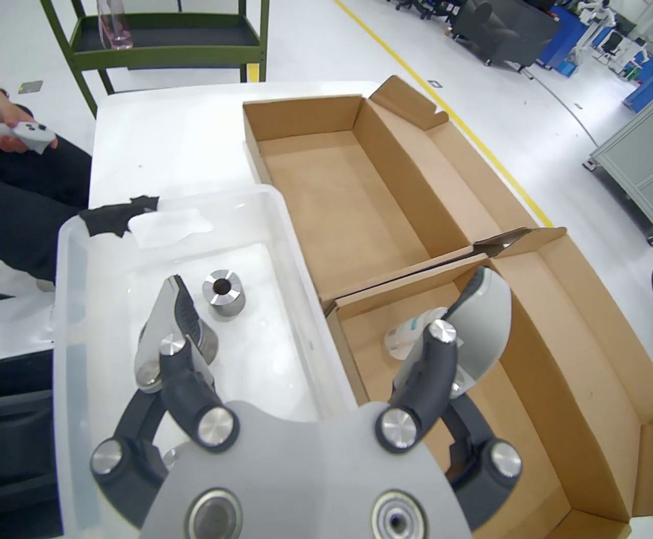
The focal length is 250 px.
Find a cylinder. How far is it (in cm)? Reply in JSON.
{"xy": [223, 295], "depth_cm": 24.2}
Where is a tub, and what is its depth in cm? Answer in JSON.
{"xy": [300, 265], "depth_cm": 21.7}
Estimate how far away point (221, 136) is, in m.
0.414
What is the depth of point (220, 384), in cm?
25.1
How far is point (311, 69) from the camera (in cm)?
175.7
